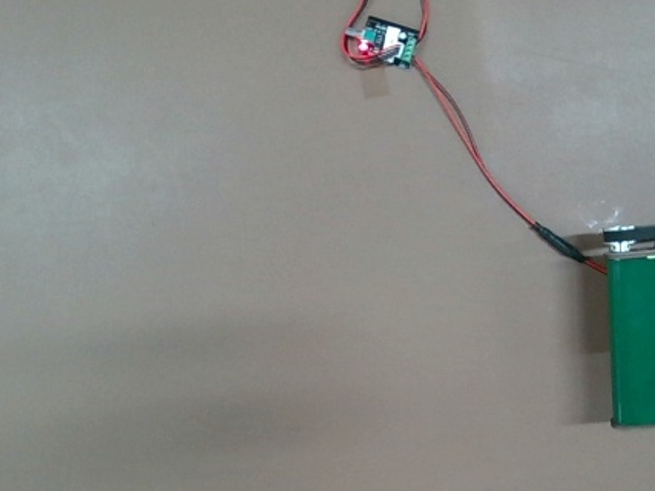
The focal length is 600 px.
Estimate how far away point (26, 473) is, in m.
0.615
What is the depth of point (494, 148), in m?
0.558
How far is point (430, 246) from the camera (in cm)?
57.3
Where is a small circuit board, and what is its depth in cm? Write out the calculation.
Location: (384, 36)
Edge pixels: (361, 34), (415, 50)
Apparent size = √((415 - 361)² + (50 - 34)²) = 56 px
Actual size ≈ 5.1 cm
Distance from the camera = focal length · actual size / apparent size = 600 · 5.1 / 56 = 54.6 cm
